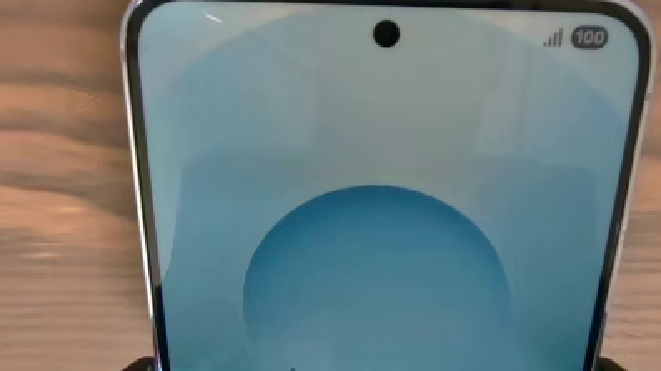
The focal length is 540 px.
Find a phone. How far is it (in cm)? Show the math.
Position in the image: (387, 128)
Edge pixels: (142, 240), (620, 240)
Size in the image = 620 − 142 = 478 px
True size ≈ 7.1 cm
Depth = focal length × true size ÷ size in the image = 540 × 7.1 ÷ 478 = 8.0 cm
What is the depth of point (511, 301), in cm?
8.3
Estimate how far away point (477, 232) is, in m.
0.08
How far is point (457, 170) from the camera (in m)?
0.08
